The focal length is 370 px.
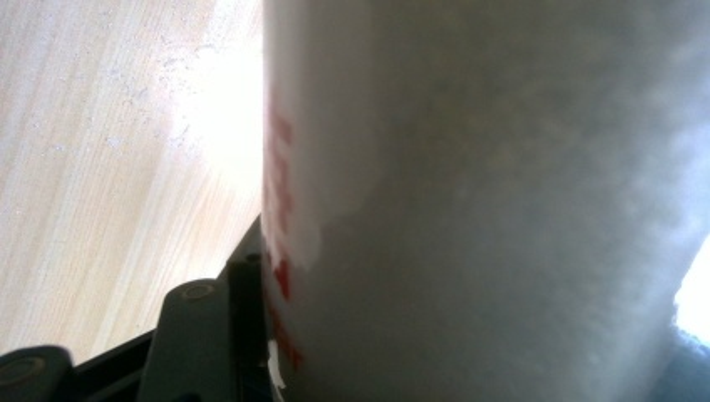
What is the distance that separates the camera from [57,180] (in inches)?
6.31

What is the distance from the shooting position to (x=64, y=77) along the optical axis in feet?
0.49

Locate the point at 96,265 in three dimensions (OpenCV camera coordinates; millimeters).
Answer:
(-141, 35, 197)

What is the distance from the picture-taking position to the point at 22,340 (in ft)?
0.56

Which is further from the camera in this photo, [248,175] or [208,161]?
[248,175]

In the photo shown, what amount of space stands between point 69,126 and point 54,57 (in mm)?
29

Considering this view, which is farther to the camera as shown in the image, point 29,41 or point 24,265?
point 24,265

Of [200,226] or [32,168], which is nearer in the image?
[32,168]

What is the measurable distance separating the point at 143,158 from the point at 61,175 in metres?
0.05

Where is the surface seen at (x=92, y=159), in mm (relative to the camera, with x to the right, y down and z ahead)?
(-126, -20, 174)

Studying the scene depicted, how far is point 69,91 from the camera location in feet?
0.50

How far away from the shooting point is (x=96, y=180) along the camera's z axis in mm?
179

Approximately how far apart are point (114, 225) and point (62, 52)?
3.65 inches

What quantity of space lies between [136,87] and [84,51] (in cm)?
3.1

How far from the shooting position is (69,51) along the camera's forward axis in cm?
14.6

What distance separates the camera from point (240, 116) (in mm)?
284

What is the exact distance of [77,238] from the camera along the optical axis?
181mm

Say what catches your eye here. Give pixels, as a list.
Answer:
- bag (503, 208)
